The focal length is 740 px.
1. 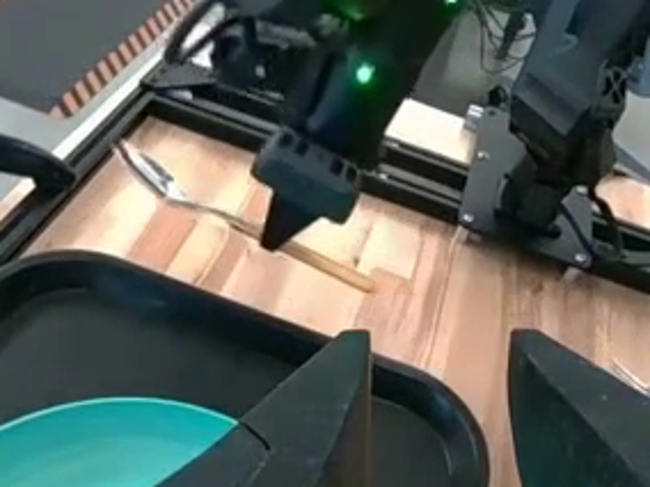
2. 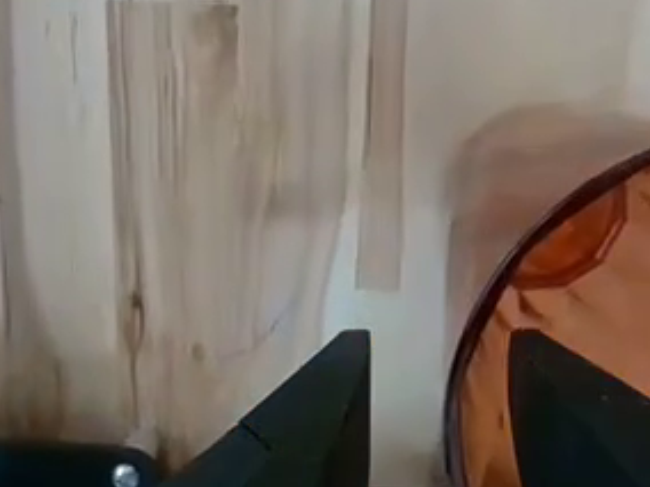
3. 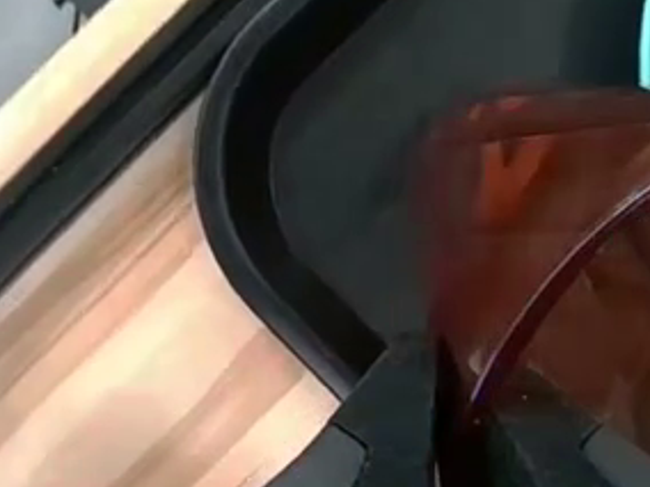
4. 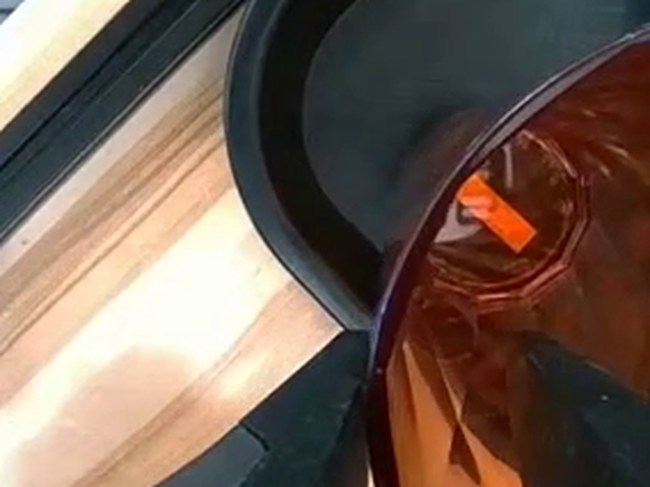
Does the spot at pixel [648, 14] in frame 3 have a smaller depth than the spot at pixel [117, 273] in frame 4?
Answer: yes
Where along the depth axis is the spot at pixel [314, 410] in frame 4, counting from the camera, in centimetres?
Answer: about 7.7 cm
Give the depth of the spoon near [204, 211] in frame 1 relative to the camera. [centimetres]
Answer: about 62.7 cm
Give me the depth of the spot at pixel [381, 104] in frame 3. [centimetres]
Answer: about 25.5 cm
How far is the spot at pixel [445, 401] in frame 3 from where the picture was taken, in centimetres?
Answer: about 9.0 cm
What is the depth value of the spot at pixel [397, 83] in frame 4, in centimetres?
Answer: about 23.1 cm
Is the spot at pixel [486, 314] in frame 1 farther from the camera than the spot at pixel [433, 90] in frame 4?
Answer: yes
